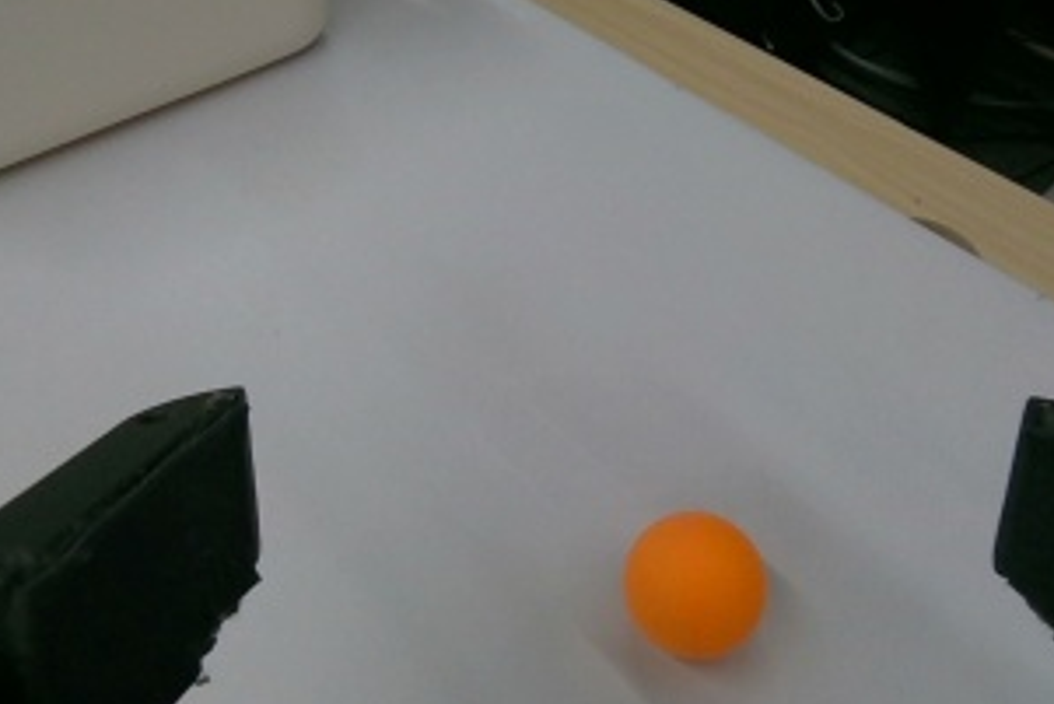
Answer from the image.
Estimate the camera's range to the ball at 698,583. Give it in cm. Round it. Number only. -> 19
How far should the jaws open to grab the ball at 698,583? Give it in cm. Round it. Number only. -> 4
